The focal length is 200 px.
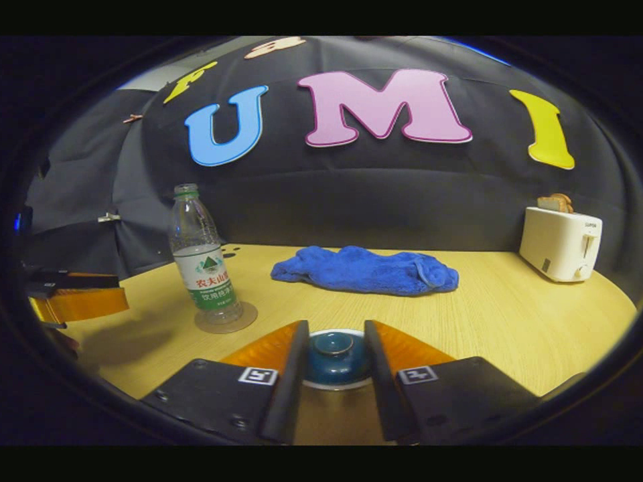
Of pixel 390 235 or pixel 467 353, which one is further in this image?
pixel 390 235

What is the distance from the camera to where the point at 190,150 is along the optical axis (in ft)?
1.72

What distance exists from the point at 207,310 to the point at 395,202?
451 mm

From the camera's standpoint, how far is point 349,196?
485 mm

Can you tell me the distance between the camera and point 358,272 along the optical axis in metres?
0.35

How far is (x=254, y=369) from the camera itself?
0.06m

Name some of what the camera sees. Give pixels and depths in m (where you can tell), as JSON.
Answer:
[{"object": "dark blue glazed teacup lid", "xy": [335, 349]}, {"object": "crumpled blue cloth", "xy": [367, 270], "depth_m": 0.350}]

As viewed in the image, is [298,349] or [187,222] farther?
[187,222]

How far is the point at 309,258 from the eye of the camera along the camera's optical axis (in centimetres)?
41.7

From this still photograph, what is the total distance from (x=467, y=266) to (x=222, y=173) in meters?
0.74

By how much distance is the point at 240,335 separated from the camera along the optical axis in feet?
0.72

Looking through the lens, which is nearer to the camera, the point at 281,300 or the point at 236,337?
the point at 236,337

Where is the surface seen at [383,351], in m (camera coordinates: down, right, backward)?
(0.067, 0.033, -0.090)

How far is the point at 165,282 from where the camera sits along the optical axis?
16.43 inches

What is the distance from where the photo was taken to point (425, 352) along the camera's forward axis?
0.08 meters

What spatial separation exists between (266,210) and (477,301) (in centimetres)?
58.2

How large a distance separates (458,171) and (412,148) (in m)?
0.12

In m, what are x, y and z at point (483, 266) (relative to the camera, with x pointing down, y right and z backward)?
(0.053, 0.355, -0.330)
